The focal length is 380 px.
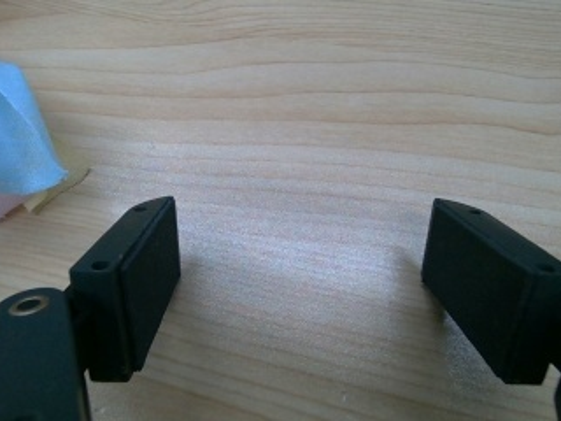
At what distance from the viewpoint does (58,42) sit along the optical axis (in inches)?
5.82

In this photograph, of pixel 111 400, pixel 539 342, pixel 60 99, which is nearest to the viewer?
pixel 539 342

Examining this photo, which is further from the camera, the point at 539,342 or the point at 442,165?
the point at 442,165

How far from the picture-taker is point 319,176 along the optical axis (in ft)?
0.395

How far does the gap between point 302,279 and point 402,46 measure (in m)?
0.104

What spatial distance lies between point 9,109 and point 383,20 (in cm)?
13.9

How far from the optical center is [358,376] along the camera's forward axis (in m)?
0.092

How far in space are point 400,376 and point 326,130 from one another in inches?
3.05

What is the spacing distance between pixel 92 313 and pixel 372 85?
0.119m

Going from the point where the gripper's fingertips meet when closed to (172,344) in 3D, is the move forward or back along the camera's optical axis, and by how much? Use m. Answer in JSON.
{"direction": "back", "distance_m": 0.018}

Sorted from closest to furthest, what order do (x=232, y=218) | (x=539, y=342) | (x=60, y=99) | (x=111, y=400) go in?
(x=539, y=342) < (x=111, y=400) < (x=232, y=218) < (x=60, y=99)

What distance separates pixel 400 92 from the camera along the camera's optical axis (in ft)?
0.454

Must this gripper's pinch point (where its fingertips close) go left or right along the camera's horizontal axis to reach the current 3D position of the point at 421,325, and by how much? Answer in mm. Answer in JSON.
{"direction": "right", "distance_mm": 30}

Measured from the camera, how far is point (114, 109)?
0.132 m

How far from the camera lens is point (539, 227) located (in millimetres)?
113

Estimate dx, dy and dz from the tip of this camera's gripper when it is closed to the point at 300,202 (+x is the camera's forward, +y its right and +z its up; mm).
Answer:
(3, 0, 9)

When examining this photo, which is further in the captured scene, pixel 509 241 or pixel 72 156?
pixel 72 156

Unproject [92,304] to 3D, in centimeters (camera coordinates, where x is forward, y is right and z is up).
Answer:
(6.2, -3.1, -1.6)

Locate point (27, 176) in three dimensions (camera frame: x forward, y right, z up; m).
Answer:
(0.089, -0.061, 0.008)

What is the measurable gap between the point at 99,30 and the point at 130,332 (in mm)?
136

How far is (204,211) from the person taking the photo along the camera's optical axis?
11.4 centimetres

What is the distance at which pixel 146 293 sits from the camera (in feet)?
0.237

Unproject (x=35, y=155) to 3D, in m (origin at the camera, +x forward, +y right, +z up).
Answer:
(0.089, -0.059, 0.013)

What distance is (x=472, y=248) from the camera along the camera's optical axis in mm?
75

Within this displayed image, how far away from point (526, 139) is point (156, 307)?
0.417 ft

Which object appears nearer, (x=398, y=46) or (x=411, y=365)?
(x=411, y=365)

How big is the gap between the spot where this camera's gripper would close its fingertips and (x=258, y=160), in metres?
0.028
